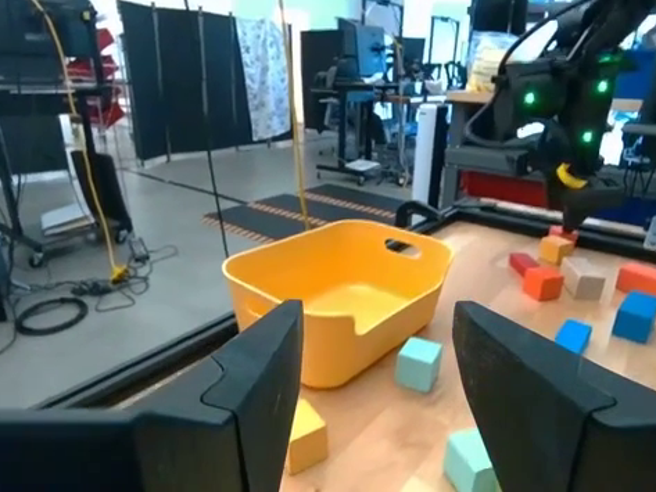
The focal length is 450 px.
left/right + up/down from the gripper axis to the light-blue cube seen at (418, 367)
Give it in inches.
Move 2.1 inches right and 6.1 inches down.
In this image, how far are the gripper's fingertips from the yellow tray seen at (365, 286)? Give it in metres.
Close to 0.417 metres.
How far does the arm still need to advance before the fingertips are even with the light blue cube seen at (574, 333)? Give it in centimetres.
The light blue cube seen at (574, 333): 27.9 centimetres.
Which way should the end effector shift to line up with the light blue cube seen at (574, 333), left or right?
I'm going with right.
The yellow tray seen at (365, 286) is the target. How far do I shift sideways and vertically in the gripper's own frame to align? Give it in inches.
Shift 0.9 inches right and 6.4 inches down.
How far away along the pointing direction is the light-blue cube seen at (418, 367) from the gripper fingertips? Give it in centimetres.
Approximately 21.0 centimetres.
